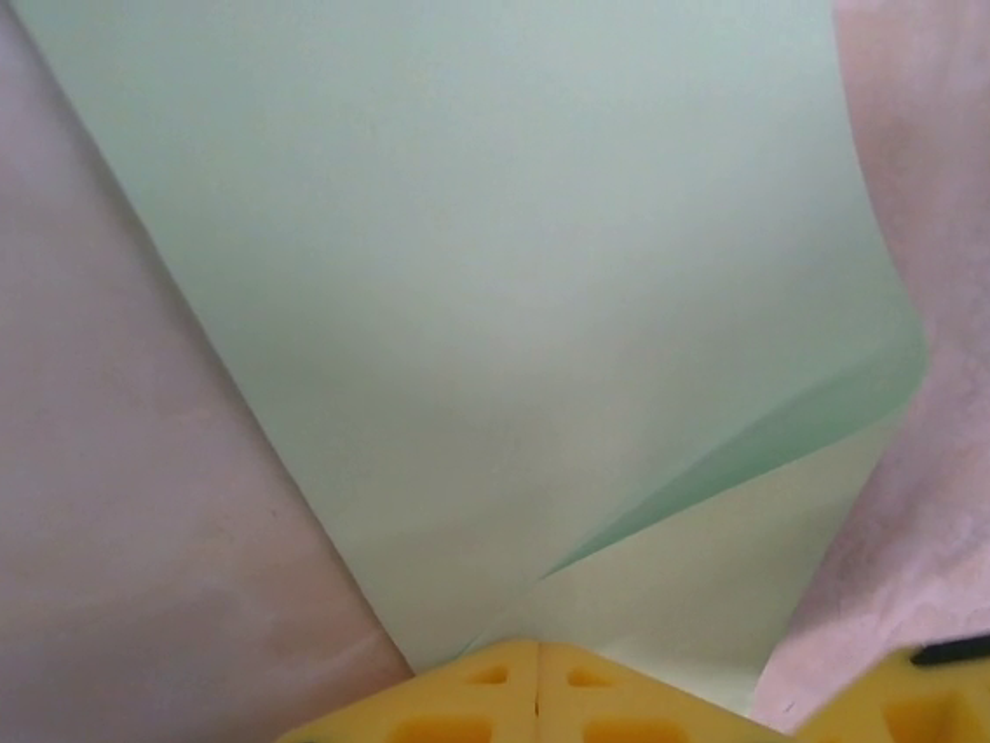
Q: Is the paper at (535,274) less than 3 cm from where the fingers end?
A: no
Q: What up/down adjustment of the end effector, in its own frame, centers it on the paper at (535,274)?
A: 5.2 cm up
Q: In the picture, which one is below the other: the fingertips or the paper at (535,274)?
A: the fingertips
